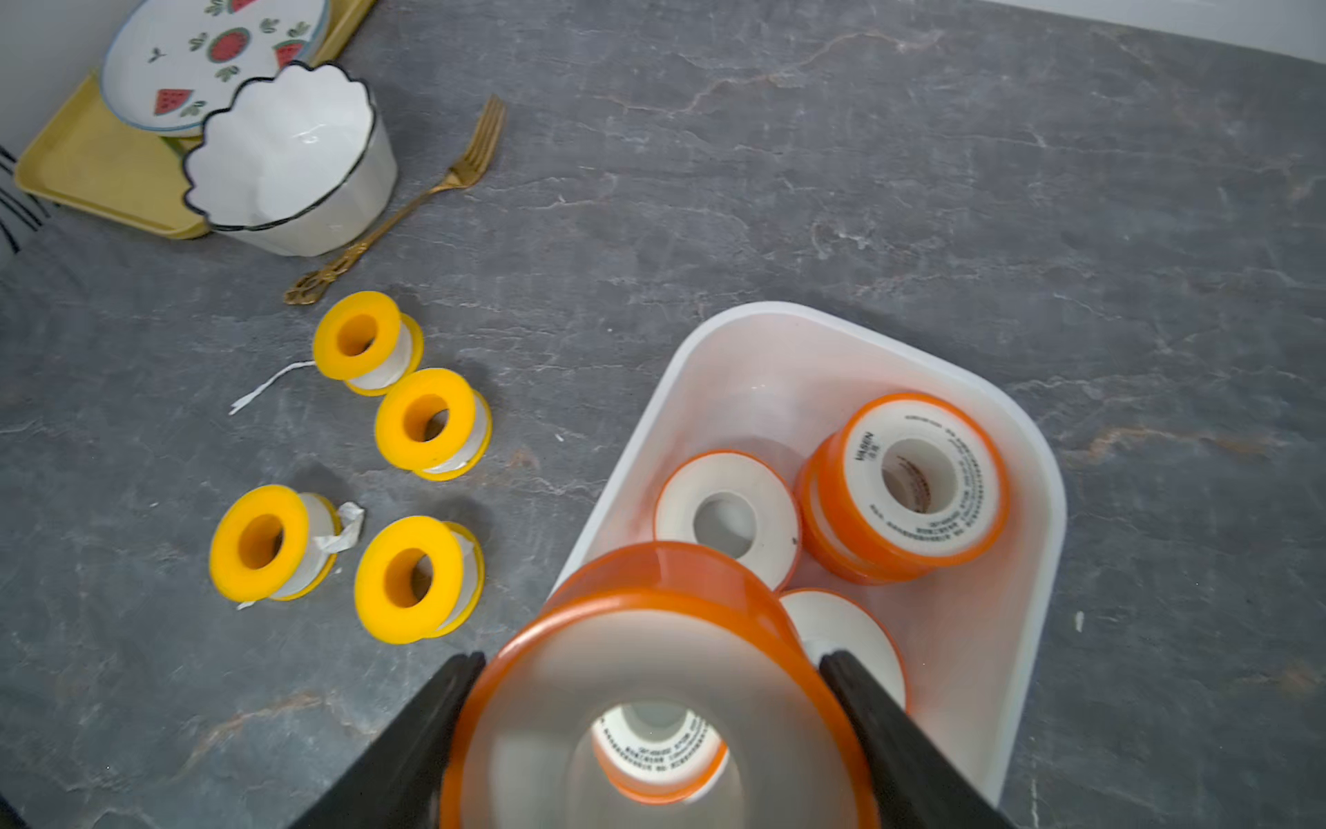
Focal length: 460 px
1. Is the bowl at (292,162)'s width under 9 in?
Yes.
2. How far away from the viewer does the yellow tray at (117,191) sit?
38.3 cm.
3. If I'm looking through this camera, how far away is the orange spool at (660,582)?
7.5 cm.
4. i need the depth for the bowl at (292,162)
36.3 cm.
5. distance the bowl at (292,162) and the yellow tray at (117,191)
16.3 cm.
